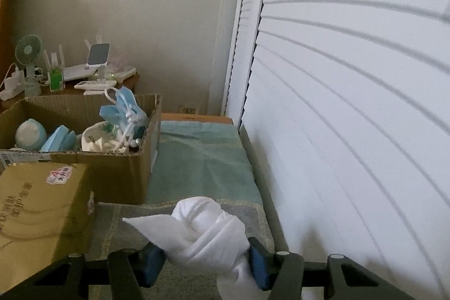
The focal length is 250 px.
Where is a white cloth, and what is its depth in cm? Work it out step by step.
Position in the image: (203, 239)
Edges: (187, 270), (231, 215)
Apparent size = sqrt((231 - 187)^2 + (270 - 215)^2) = 70 px
Physical size ≈ 3.6 cm
Depth = focal length * physical size / apparent size = 250 * 3.6 / 70 = 12.9 cm
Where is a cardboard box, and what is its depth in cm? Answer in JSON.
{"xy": [120, 176], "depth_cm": 21.7}
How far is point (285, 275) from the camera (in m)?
0.08
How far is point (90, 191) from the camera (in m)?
0.21
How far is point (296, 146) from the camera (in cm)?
23.2
